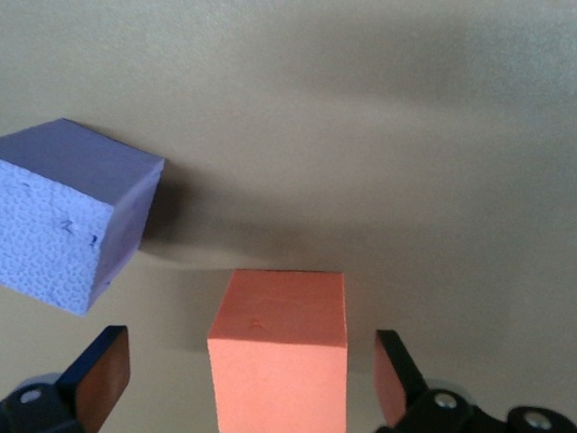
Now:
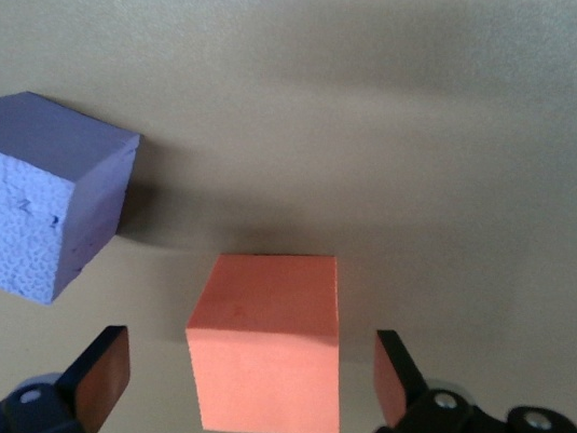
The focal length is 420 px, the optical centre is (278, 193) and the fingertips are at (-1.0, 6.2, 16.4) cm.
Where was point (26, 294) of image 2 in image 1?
[63, 305]
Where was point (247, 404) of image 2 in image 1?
[261, 410]
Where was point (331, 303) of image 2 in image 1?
[339, 316]
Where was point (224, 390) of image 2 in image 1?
[241, 396]
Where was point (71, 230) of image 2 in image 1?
[106, 248]
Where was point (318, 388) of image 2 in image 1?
[328, 395]
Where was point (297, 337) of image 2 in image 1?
[308, 347]
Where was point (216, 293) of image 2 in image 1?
[233, 305]
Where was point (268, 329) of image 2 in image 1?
[281, 340]
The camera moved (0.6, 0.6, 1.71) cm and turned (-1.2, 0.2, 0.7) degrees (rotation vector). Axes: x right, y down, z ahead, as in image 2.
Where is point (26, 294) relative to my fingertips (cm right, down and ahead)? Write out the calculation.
In image 1: (63, 305)
Lens distortion: small
Without the rotation = (63, 305) rotated by (1.2, -0.2, -0.7) degrees = (64, 298)
Disparity in x = 64 - 26 = 38 px
Pixels from centre = 64 - 278 = -214 px
Depth = (focal length * move right - pixels from centre * move ahead) / disparity = (420 * 0.6 - (-214) * 1.71) / 38 = (252 - (-365.94)) / 38 = 617.94 / 38 = 16.3 cm
Right of the camera = (x - centre x) * depth / focal length = (26 - 278) * 16.3 / 420 = -9.8 cm
Down from the camera = (y - centre y) * depth / focal length = (294 - 193) * 16.3 / 420 = 3.9 cm
Offset = (right, down, depth) - fingertips = (-9.8, 3.9, 16.3) - (-1.0, 6.2, 16.4) = (-8.8, -2.3, -0.1) cm
Is that point where the fingertips would close? no
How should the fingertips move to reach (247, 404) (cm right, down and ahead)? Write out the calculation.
In image 1: (261, 410)
Lens distortion: small
Without the rotation = (261, 410) rotated by (1.2, -0.2, -0.7) degrees = (262, 399)
Disparity in x = 262 - 247 = 15 px
Pixels from centre = 262 - 278 = -16 px
Depth = (focal length * move right - pixels from centre * move ahead) / disparity = (420 * 0.6 - (-16) * 1.71) / 15 = (252 - (-27.36)) / 15 = 279.36 / 15 = 18.6 cm
Right of the camera = (x - centre x) * depth / focal length = (247 - 278) * 18.6 / 420 = -1.4 cm
Down from the camera = (y - centre y) * depth / focal length = (404 - 193) * 18.6 / 420 = 9.3 cm
Offset = (right, down, depth) - fingertips = (-1.4, 9.3, 18.6) - (-1.0, 6.2, 16.4) = (-0.4, 3.1, 2.2) cm
Is that point where the fingertips would close? no
